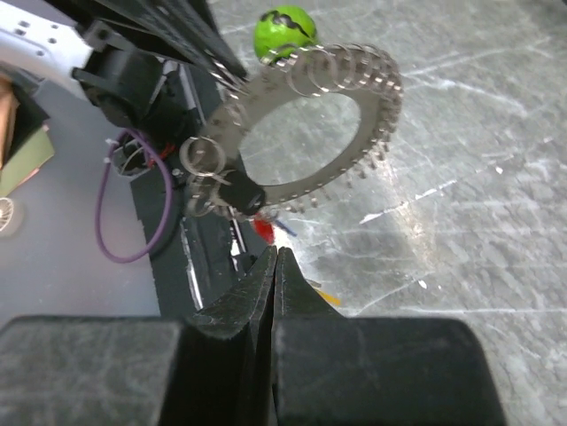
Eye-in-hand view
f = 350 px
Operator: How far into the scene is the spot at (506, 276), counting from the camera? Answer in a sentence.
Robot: Its depth is about 325 millimeters.
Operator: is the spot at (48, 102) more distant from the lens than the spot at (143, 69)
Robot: Yes.
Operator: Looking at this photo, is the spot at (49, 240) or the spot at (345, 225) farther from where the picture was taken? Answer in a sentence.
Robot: The spot at (49, 240) is deeper.
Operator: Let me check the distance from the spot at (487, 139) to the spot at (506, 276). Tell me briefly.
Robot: Just about 145 millimeters.
